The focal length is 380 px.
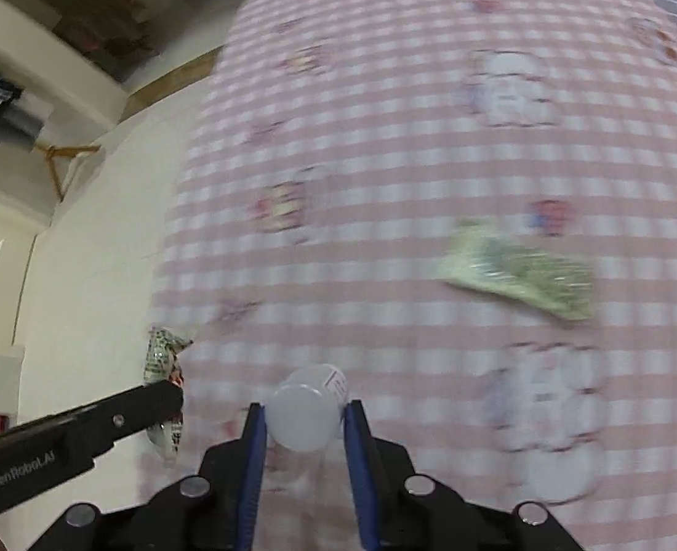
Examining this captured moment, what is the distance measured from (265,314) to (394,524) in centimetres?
19.2

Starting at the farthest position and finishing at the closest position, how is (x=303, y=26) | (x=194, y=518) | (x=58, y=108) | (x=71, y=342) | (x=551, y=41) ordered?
(x=58, y=108)
(x=71, y=342)
(x=303, y=26)
(x=551, y=41)
(x=194, y=518)

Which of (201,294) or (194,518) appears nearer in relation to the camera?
(194,518)

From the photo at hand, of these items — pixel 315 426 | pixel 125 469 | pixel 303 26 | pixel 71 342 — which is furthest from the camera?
pixel 71 342

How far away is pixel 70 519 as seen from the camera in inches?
2.02

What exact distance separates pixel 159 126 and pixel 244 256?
5.960ft

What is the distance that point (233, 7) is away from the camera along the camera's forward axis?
1.950m

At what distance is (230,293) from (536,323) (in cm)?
20.1

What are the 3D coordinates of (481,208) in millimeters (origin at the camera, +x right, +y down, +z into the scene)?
(88, -42, 219)

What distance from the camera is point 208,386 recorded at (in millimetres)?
243

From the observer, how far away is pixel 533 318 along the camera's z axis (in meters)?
0.188

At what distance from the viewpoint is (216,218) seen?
290 millimetres

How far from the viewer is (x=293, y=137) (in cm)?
29.1

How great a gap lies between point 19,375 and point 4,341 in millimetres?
308

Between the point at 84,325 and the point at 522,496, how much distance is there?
1.750 meters

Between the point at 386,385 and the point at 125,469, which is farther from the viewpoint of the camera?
the point at 125,469

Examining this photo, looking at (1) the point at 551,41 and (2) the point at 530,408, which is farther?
(1) the point at 551,41

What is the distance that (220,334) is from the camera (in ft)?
0.833

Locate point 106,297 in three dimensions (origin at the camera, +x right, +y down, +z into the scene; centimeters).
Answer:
(-98.6, 7.2, 139.5)

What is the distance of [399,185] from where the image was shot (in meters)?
0.243

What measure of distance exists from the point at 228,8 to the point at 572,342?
8.752 feet

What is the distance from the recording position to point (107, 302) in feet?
4.521

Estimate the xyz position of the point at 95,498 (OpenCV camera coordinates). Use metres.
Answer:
(-0.958, 0.868, 1.074)
